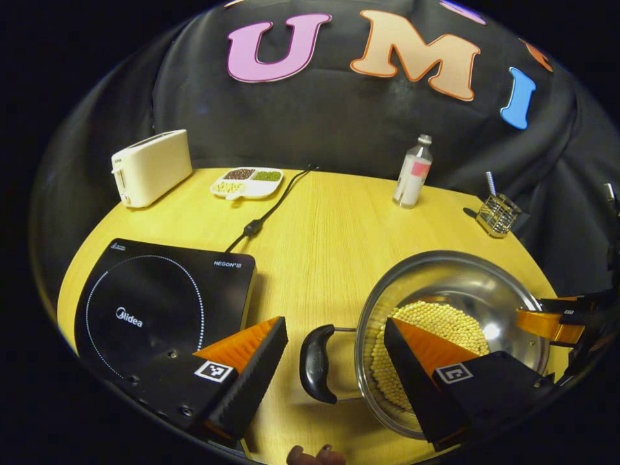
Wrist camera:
**Question:** Tell me the distance from the viewpoint to the surface at (254, 243). (Unit: centimeters)
**Answer:** 30.8 cm or so.

**Question:** Measure how far the surface at (254, 243) and the surface at (351, 317) are from each other. (Unit: centimeters)
**Answer:** The distance is about 18.5 cm.

**Question:** How far is the surface at (351, 317) from me, looking through this camera, in centimeters?
**Answer:** 21.5 cm, roughly.

**Question:** How far is the surface at (263, 190) from where the picture was taken, in centimeters?
**Answer:** The camera is 42.2 cm from the surface at (263, 190).

